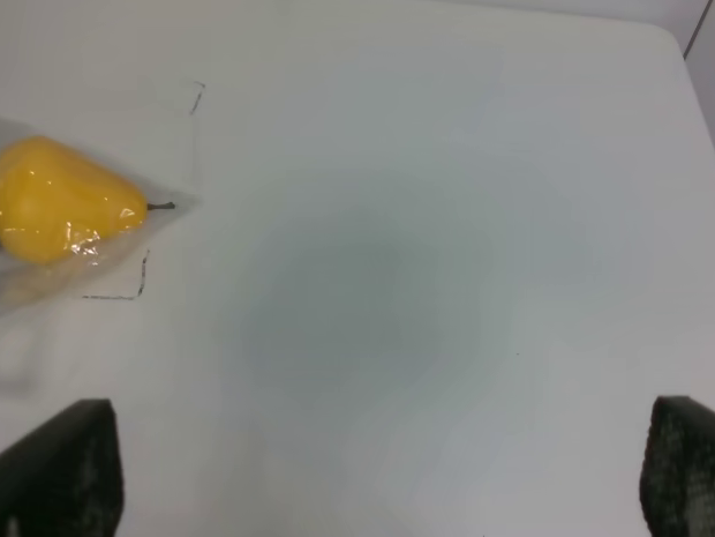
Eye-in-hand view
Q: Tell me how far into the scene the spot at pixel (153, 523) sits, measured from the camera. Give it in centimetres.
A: I'd say 36.5 centimetres.
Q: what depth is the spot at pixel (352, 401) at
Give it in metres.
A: The spot at pixel (352, 401) sits about 0.416 metres away.
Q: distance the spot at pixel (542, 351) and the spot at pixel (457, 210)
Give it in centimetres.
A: My estimate is 12.8 centimetres.
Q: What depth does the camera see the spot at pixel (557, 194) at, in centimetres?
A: About 54.0 centimetres.
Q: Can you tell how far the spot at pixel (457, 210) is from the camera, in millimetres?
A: Somewhere near 522 millimetres.
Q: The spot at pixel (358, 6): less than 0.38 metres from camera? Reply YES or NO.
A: NO
